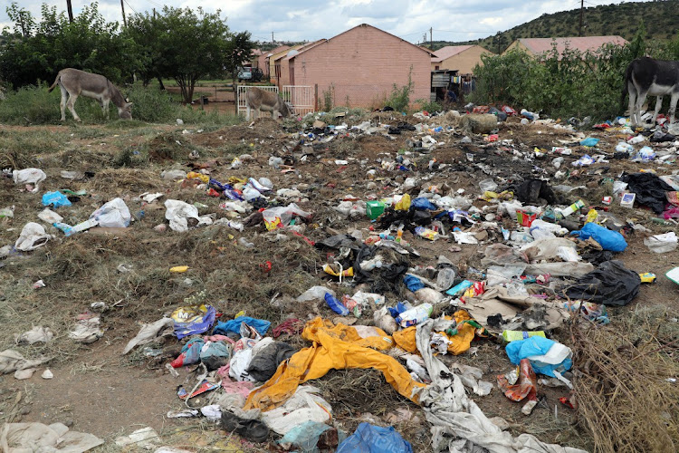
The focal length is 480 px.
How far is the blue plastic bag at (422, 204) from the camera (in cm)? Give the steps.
Endpoints: (410, 204), (437, 206)
Real span ≈ 37.8 cm
Apparent span = √((437 - 410)² + (206 - 204)²) = 27 px
Distance from the camera = focal length × real span / apparent span = 480 × 37.8 / 27 = 672.0 cm
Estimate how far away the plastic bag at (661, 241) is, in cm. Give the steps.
Endpoints: (644, 244), (678, 237)
Real span ≈ 41.5 cm
Apparent span = √((678 - 644)² + (244 - 237)²) = 35 px
Distance from the camera = focal length × real span / apparent span = 480 × 41.5 / 35 = 569.1 cm
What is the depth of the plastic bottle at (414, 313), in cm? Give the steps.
Endpoints: (397, 321), (432, 306)
Real span ≈ 34.1 cm
Apparent span = √((432 - 397)² + (321 - 306)²) = 38 px
Distance from the camera = focal length × real span / apparent span = 480 × 34.1 / 38 = 430.7 cm
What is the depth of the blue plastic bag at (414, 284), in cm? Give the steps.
Endpoints: (405, 275), (421, 288)
Real span ≈ 21.6 cm
Apparent span = √((421 - 405)² + (288 - 275)²) = 21 px
Distance from the camera = focal length × real span / apparent span = 480 × 21.6 / 21 = 493.7 cm
